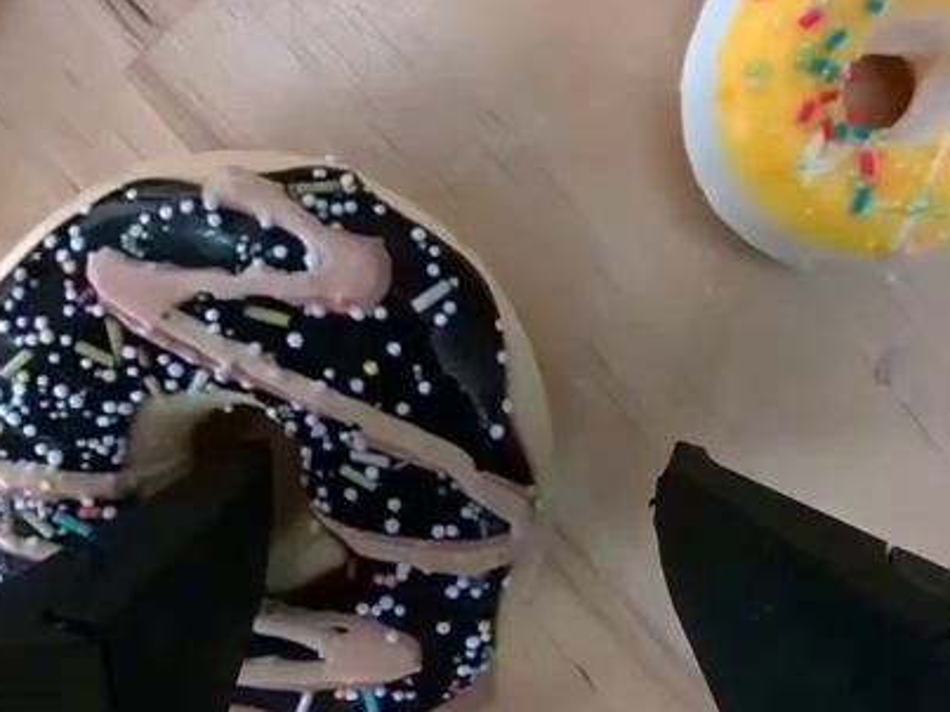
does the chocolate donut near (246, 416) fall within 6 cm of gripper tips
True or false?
True
